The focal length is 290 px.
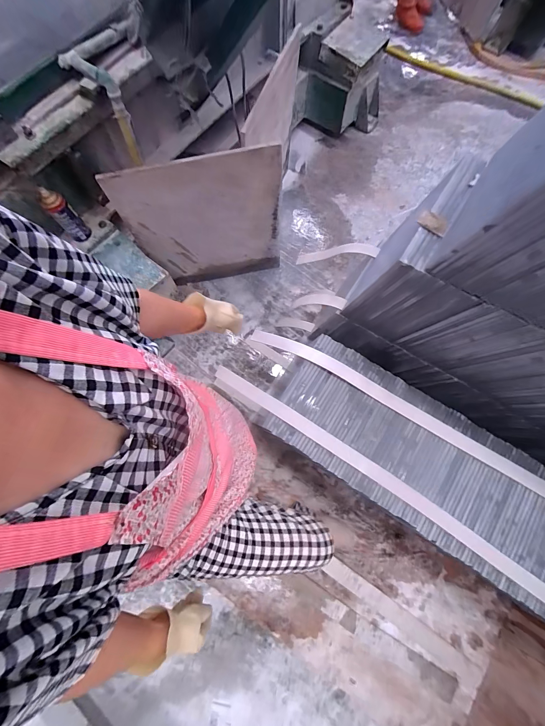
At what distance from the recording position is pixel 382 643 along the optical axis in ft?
3.24

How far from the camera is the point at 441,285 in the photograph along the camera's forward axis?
0.54m

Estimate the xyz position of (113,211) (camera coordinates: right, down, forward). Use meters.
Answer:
(-0.590, -0.563, 1.089)

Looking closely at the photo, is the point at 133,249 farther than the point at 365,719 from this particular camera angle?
No

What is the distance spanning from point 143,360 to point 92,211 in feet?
3.63

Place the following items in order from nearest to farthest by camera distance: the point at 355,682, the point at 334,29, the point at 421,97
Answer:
1. the point at 355,682
2. the point at 334,29
3. the point at 421,97

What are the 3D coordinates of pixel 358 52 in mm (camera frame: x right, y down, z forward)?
(339, -1219, 1151)

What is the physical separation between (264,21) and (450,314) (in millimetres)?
1285

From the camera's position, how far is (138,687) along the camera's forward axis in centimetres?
123.7

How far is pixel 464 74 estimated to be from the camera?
56.13 inches

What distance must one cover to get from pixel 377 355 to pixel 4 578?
904 mm

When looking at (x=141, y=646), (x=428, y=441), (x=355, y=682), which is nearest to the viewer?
(x=141, y=646)

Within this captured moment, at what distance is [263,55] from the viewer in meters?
1.17

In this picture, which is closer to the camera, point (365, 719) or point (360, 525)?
point (360, 525)

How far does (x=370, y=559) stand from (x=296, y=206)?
152.8 centimetres

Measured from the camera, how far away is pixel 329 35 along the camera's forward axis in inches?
44.78

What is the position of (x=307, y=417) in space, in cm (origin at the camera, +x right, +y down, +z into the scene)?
(9.4, 14.5, 78.9)

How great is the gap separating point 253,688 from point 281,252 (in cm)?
193.3

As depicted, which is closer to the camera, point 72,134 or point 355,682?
point 72,134

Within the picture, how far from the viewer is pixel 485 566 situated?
0.71 meters

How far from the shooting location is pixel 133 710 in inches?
47.55

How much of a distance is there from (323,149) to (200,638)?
73.05 inches

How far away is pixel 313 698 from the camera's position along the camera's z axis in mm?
1216
